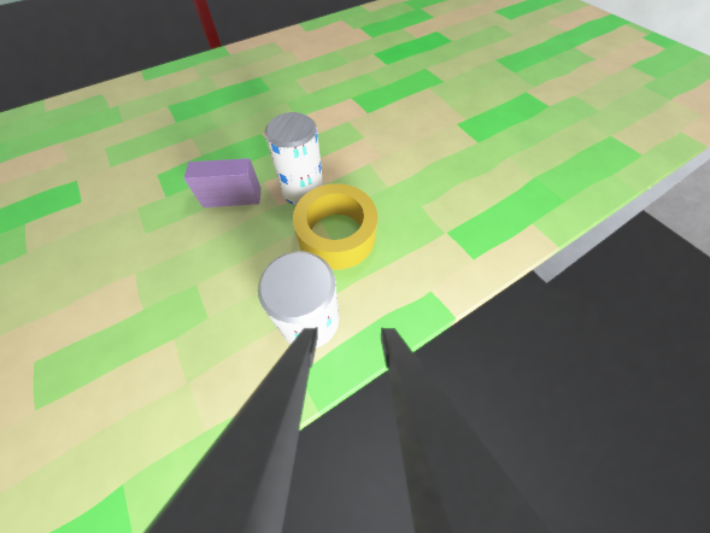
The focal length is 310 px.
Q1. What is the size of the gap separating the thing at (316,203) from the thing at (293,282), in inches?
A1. 1.4

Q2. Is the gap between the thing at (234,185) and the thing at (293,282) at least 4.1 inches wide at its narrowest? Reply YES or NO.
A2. YES

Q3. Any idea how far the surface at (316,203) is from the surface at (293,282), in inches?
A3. 6.5

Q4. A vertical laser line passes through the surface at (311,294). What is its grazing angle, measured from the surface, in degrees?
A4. 90

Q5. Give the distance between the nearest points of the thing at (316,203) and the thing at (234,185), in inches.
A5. 3.1

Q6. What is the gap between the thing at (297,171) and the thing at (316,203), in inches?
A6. 0.5

